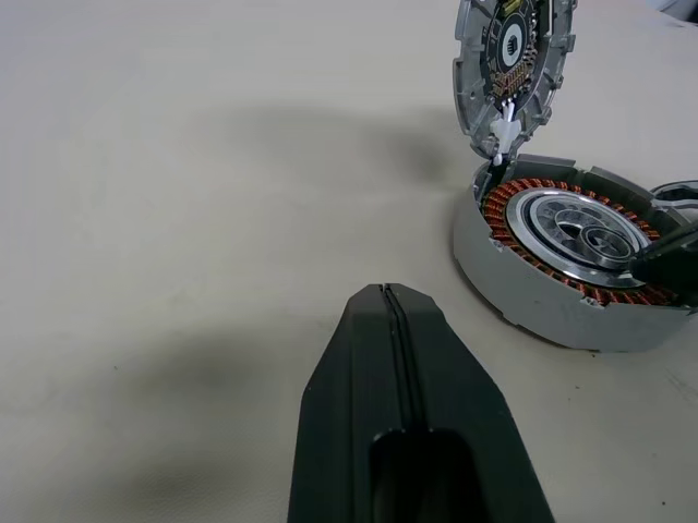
Verify: the spot at (419, 177) has smaller depth from the camera than the spot at (648, 360). True or false?
false
How much further from the camera does the spot at (501, 181) appear to be than the spot at (510, 356) in mm?
38 mm
Next, the distance between the spot at (510, 356) and the spot at (590, 206). (Unit: mm)
79 mm
From the camera, how far is the spot at (354, 299) in mm?
88 mm
Less than 80 mm between the lens and the spot at (544, 170)? True or false?
false
How much distance separates the camera from the spot at (590, 206) in mm?
179 mm
